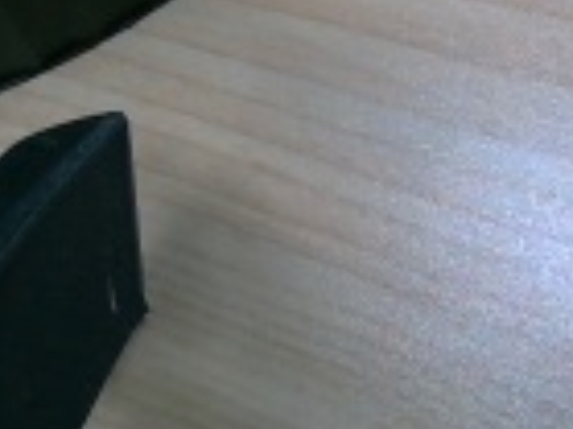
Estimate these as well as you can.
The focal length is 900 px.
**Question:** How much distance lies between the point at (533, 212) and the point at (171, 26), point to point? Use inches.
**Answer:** About 2.1 inches, straight-line.

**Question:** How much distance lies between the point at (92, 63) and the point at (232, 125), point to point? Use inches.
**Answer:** About 0.8 inches, straight-line.

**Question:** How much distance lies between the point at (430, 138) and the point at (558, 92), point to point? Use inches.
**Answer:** About 0.7 inches, straight-line.

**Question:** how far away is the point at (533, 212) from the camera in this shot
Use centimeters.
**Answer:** The point at (533, 212) sits about 10.4 centimeters away.

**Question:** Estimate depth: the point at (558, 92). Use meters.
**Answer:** About 0.110 meters.

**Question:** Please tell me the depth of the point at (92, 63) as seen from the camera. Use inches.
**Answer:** It's about 4.6 inches away.

